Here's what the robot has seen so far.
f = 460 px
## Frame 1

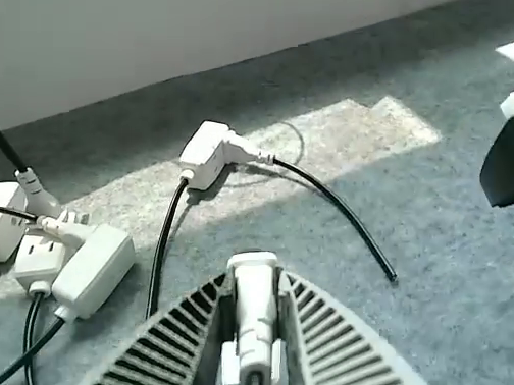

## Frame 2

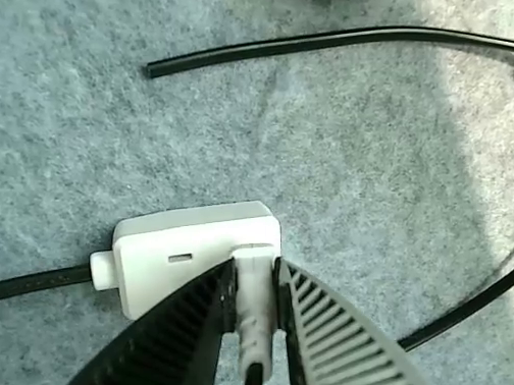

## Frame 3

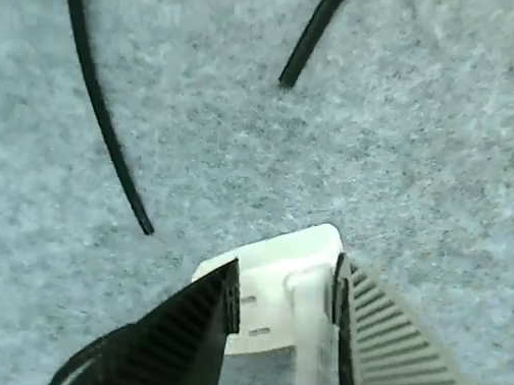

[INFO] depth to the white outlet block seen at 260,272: 13.5 cm.
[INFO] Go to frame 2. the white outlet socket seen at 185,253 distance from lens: 13.3 cm.
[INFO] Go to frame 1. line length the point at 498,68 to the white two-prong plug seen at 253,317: 41.2 cm.
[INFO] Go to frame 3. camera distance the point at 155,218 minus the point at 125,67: 2.4 cm.
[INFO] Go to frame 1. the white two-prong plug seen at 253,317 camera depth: 12.4 cm.
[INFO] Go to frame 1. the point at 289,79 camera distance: 44.5 cm.
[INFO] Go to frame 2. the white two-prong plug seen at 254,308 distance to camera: 12.7 cm.
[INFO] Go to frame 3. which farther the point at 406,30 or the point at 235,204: The point at 235,204.
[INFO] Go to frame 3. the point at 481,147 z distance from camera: 12.9 cm.
